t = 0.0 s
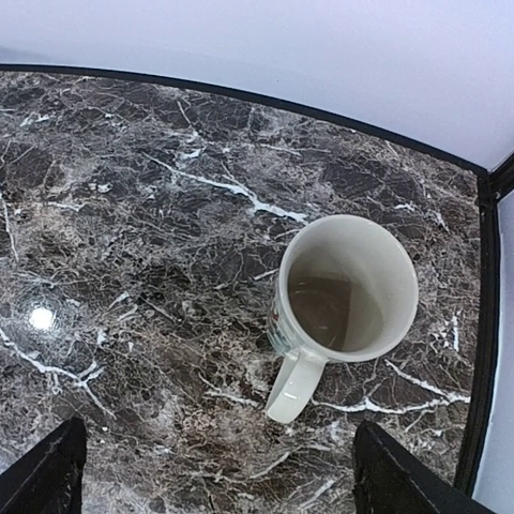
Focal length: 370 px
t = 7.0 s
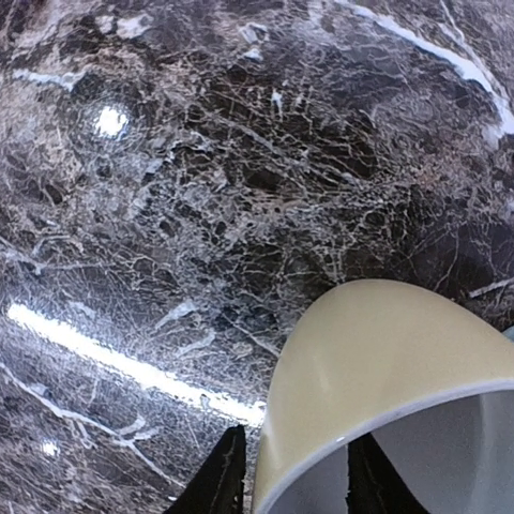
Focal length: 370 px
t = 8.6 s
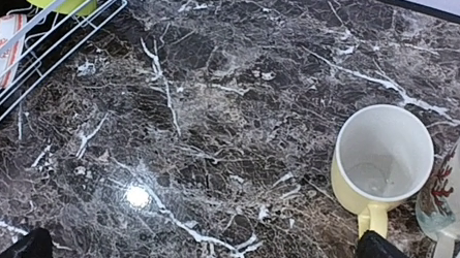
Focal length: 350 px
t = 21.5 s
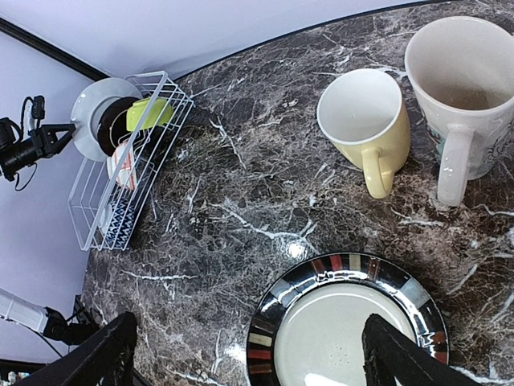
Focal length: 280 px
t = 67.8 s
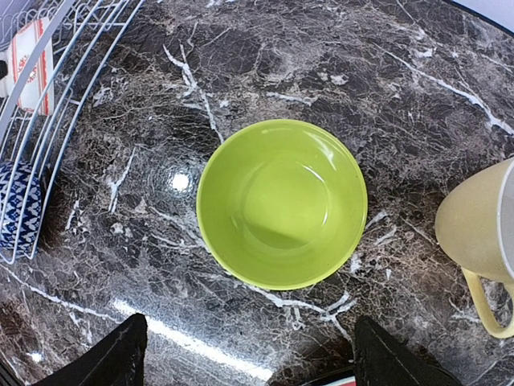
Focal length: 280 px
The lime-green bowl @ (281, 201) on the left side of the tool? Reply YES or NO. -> NO
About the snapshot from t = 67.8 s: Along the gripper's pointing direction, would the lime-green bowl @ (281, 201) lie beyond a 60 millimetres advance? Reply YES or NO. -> YES
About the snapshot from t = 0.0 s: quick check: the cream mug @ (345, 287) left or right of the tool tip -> Right, as far as I can tell.
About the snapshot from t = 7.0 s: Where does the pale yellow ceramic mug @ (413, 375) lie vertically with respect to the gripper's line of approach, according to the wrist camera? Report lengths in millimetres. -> Shift 43 millimetres up to line up.
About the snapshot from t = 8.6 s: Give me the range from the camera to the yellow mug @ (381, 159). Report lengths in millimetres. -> Looks like 311 millimetres.
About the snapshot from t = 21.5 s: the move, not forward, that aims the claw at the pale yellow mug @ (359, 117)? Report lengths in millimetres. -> Just 109 millimetres to the right and 47 millimetres up.
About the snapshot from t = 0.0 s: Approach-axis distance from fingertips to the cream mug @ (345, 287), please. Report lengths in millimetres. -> Looks like 204 millimetres.
